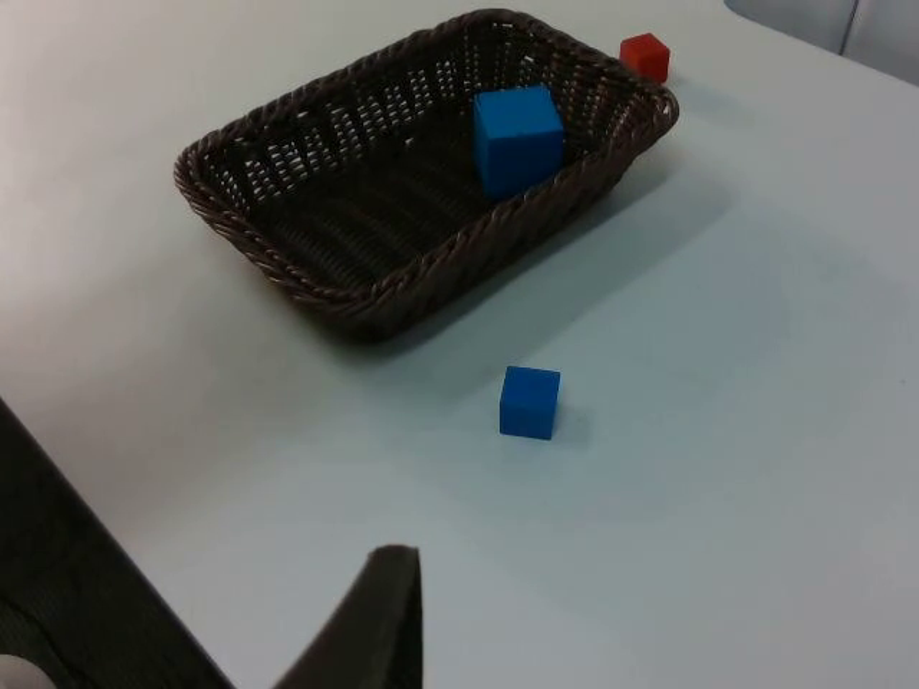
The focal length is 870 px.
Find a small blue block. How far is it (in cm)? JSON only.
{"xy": [530, 404], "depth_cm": 45.9}
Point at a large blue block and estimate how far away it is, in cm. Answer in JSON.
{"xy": [517, 137], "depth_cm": 55.2}
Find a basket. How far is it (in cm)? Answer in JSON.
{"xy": [432, 264], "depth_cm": 48.0}
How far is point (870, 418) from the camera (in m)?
0.481
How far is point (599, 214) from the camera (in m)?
0.600
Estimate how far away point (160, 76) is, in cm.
72.6
